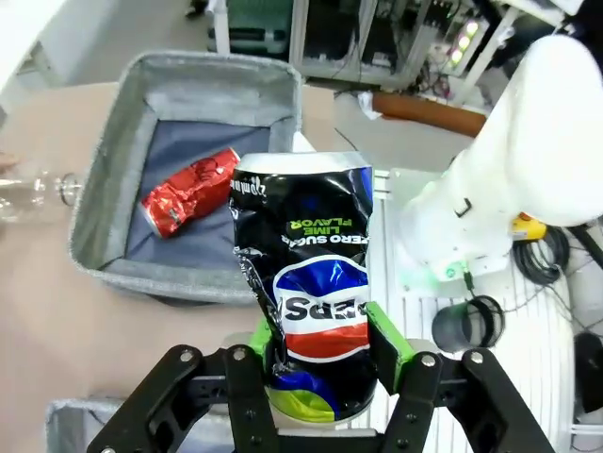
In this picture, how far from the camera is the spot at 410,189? Roughly 0.61 meters
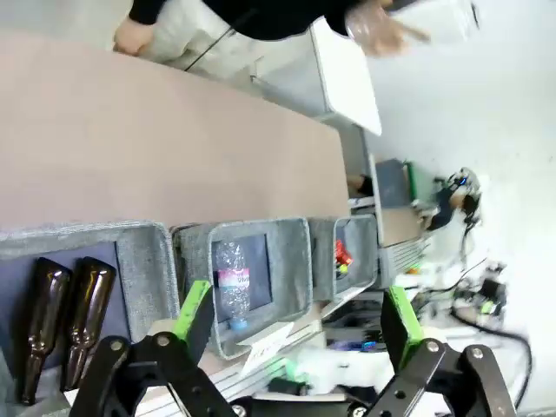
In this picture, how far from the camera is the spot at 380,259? Roughly 2.05 meters
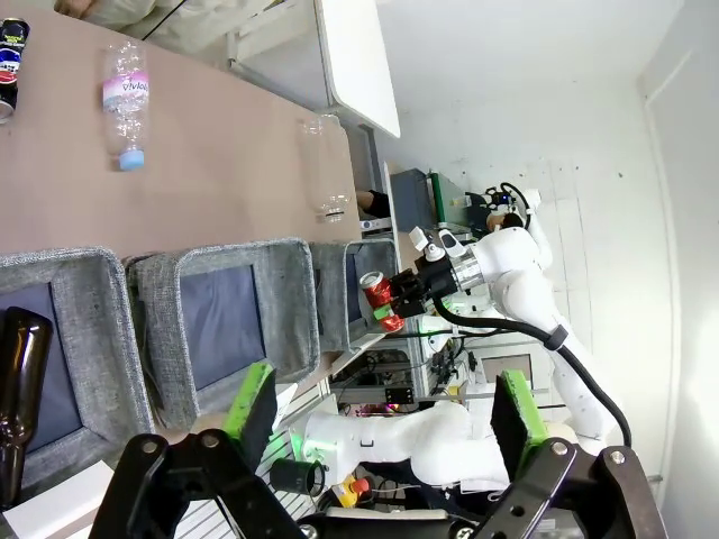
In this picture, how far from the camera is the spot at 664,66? Roughly 2.15 meters
